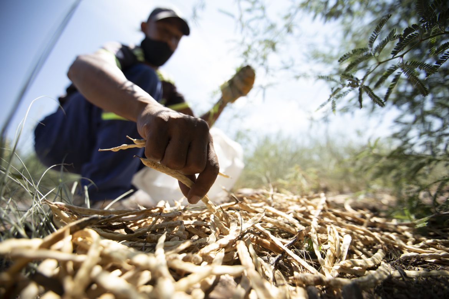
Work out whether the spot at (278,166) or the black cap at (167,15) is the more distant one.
The spot at (278,166).
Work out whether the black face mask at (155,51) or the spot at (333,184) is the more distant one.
The spot at (333,184).
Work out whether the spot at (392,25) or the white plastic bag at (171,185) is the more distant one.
The white plastic bag at (171,185).
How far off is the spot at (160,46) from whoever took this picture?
133.4cm.
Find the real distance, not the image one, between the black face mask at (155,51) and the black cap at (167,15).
18.3cm.
